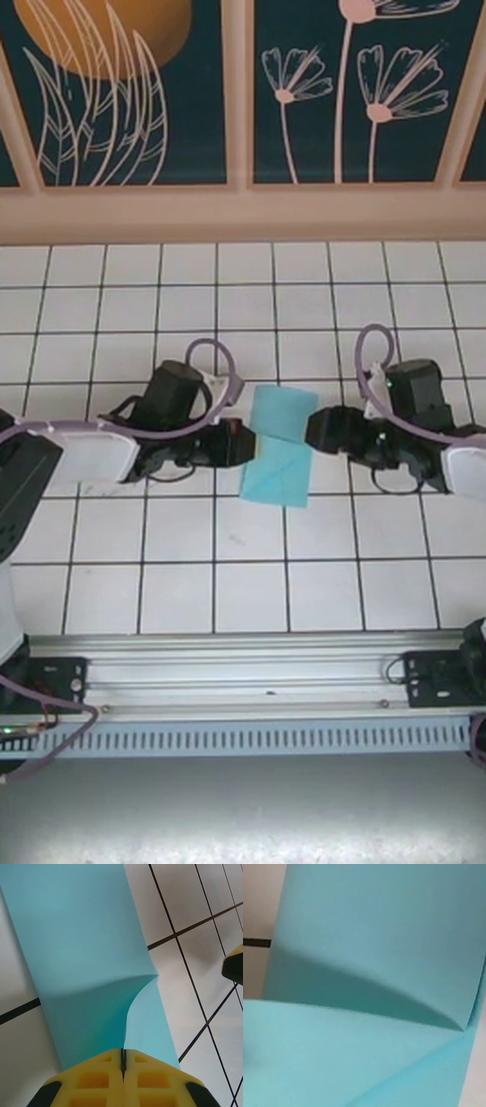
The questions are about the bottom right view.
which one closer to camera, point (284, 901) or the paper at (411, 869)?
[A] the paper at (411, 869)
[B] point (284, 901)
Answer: [A]
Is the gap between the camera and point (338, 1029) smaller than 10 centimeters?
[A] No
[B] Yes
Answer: [A]
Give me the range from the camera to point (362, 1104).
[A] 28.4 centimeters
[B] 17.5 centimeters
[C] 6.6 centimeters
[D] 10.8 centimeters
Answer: [B]
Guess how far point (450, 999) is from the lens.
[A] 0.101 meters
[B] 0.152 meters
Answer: [B]
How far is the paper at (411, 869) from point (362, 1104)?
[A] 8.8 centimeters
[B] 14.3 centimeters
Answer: [A]
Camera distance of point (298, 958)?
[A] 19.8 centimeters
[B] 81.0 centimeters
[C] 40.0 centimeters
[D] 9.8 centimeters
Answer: [A]
